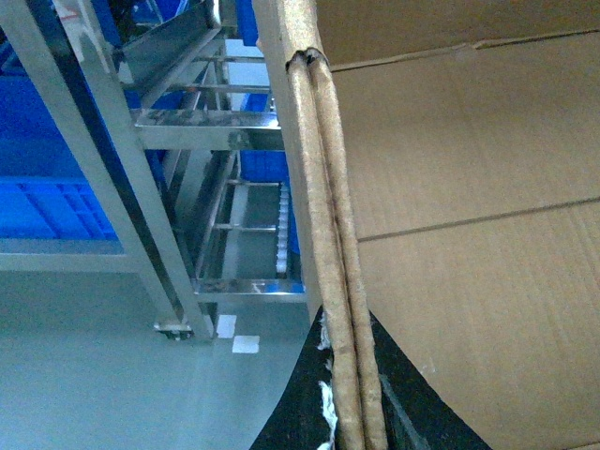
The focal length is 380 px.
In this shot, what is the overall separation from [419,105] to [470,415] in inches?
8.74

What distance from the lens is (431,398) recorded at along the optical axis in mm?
66

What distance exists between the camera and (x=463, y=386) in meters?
0.235

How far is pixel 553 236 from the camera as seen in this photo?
0.870ft

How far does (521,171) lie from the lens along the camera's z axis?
11.02 inches

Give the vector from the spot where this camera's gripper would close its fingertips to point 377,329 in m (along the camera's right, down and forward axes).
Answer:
(0.006, -0.003, -0.022)

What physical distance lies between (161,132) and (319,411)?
500 millimetres

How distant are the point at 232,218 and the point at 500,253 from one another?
96.1cm

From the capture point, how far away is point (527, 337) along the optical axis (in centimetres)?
24.4

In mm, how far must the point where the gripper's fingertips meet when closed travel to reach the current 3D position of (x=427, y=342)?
165

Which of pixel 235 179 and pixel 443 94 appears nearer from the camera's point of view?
pixel 443 94

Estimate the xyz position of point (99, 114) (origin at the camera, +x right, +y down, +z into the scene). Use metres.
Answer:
(-0.271, -0.154, 0.487)

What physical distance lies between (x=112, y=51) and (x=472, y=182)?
41.9 cm

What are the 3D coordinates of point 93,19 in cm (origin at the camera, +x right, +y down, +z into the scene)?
(-23.0, -22.9, 40.0)

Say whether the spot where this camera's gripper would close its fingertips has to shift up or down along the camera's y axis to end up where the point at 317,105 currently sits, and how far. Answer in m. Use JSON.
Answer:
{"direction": "up", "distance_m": 0.048}

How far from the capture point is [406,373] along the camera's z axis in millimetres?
70

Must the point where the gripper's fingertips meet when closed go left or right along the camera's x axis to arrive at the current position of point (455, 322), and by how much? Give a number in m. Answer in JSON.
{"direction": "right", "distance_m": 0.087}

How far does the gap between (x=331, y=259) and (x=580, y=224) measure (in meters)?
0.274

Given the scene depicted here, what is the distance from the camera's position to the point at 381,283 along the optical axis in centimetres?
25.3

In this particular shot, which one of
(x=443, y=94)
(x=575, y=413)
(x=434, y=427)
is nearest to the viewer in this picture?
(x=434, y=427)

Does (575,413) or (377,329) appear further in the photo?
(575,413)

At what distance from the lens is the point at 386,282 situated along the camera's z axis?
0.830 ft

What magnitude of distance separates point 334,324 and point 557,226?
0.262 metres

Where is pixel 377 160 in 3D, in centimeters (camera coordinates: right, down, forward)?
(5.1, -5.4, 28.0)

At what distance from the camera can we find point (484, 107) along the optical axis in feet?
0.966

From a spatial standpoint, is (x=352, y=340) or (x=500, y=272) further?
(x=500, y=272)

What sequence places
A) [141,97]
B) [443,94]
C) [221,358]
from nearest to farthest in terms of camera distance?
1. [443,94]
2. [141,97]
3. [221,358]
